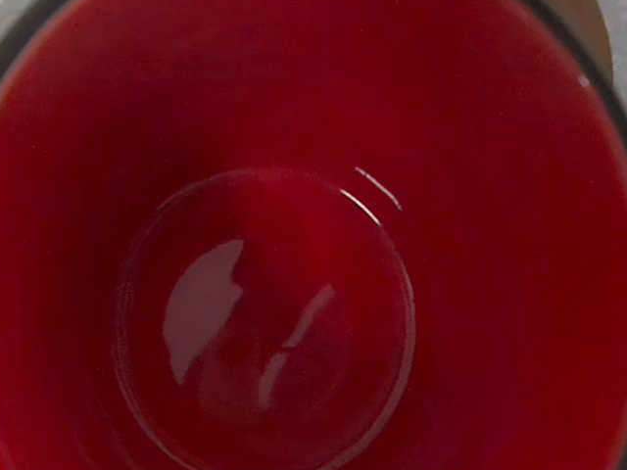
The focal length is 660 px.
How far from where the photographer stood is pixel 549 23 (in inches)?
3.34

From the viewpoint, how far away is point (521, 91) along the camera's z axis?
0.09 m

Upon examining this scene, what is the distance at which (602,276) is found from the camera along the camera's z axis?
0.292ft

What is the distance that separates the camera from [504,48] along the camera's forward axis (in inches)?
3.56

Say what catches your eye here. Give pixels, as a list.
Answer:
- red cup [294,289]

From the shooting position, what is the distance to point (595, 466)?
0.08 m

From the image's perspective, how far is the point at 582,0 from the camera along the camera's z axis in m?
0.24

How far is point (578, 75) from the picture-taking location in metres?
0.09
